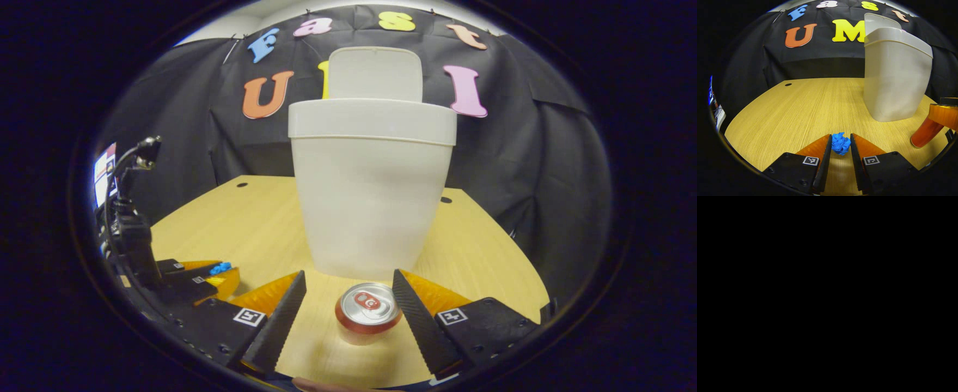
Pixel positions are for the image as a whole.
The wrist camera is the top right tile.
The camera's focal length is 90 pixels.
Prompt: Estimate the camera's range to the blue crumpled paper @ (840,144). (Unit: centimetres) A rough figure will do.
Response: 9

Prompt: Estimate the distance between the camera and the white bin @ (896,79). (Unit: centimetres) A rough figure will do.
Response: 13

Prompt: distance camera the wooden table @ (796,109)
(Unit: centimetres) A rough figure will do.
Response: 31

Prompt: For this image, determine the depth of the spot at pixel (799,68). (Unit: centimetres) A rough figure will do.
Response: 60

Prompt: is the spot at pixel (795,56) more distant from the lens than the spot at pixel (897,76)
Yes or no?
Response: yes

